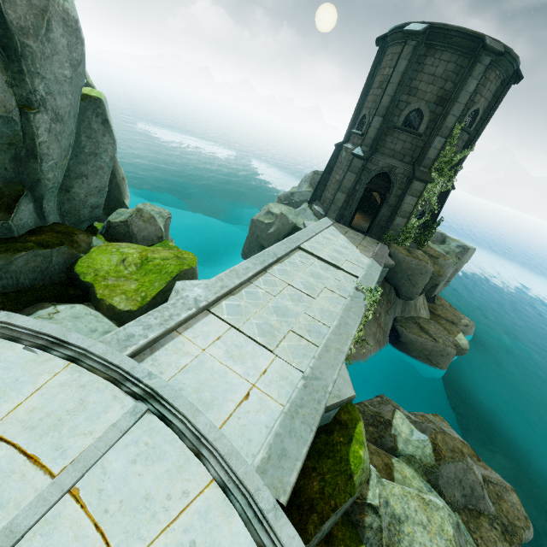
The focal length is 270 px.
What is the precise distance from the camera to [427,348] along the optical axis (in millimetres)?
15523

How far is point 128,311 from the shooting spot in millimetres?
6910

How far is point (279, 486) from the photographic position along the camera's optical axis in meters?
3.96

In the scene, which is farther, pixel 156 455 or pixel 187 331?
pixel 187 331

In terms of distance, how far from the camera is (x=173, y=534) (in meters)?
3.33

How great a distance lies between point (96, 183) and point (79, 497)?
855cm

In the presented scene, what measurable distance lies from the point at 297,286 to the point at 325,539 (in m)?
6.09

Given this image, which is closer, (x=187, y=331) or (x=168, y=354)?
(x=168, y=354)

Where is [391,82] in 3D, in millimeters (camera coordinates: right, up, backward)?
(5921, 9554, -13680)

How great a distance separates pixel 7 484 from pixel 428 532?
7.86 m

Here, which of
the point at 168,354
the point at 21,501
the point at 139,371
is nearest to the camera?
the point at 21,501

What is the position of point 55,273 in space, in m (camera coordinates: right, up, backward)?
(-5.52, 0.01, -6.92)

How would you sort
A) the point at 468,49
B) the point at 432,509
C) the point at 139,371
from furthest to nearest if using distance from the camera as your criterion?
the point at 468,49, the point at 432,509, the point at 139,371

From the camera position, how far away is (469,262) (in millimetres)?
54969

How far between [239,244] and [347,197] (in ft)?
45.5

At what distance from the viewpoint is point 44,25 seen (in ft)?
18.0

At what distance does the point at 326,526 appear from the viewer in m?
5.02

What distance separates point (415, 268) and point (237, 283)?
10.9 meters

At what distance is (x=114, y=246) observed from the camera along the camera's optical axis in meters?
8.37

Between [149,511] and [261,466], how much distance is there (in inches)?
60.1

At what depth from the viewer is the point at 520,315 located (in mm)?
43094

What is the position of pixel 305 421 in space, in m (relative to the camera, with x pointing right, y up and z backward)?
(0.58, -2.67, -4.93)

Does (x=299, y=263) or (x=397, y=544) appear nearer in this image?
(x=397, y=544)
